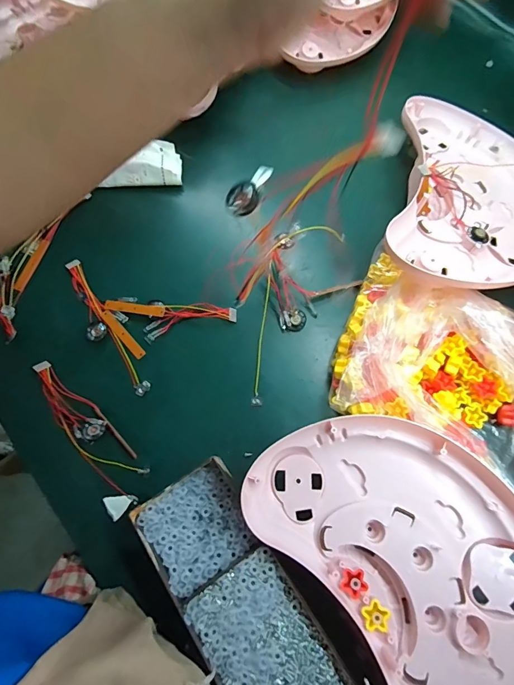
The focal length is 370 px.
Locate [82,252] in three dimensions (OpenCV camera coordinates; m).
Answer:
(-0.246, -0.126, 0.526)

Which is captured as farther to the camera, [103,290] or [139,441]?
[103,290]

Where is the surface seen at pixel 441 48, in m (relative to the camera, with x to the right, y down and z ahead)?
(0.358, -0.571, 0.726)

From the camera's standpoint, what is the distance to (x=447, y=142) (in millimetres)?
574

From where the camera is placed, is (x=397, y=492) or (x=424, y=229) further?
(x=424, y=229)

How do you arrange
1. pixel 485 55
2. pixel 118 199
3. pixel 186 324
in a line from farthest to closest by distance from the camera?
pixel 485 55
pixel 118 199
pixel 186 324

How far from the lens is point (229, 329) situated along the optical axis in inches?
19.31

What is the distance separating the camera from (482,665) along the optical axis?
0.35 m

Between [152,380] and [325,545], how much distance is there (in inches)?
10.59

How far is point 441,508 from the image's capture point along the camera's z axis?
389 mm

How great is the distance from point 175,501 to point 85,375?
7.75 inches

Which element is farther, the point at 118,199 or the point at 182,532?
the point at 118,199

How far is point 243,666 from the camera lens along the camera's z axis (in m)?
0.34

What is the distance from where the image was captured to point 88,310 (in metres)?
0.49

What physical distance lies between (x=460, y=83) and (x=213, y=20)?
0.78 m

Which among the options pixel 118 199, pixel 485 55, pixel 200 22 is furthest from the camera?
pixel 485 55

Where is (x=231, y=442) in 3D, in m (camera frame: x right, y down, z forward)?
(-0.030, 0.119, 0.447)

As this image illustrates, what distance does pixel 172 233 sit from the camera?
0.54 meters

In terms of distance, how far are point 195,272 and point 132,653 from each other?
416 mm

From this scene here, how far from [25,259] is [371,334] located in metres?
0.47

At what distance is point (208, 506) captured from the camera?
0.41 m

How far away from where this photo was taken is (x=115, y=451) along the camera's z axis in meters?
0.44

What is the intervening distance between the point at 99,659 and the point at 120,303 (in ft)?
1.22
